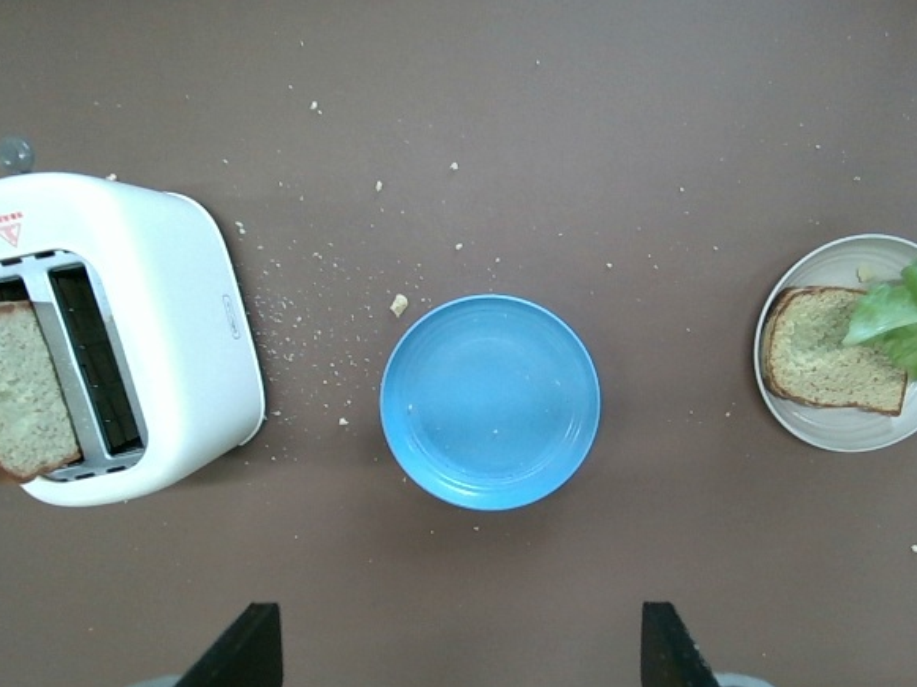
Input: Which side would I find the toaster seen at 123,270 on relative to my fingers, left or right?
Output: left
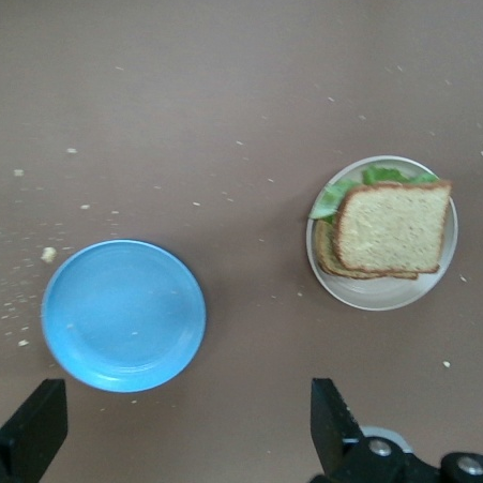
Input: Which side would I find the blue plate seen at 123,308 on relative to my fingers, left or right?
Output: left
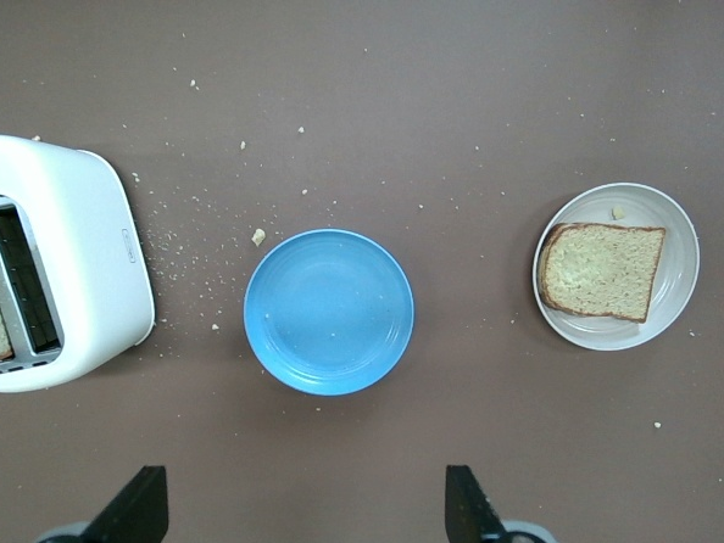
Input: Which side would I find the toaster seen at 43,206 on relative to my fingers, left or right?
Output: left
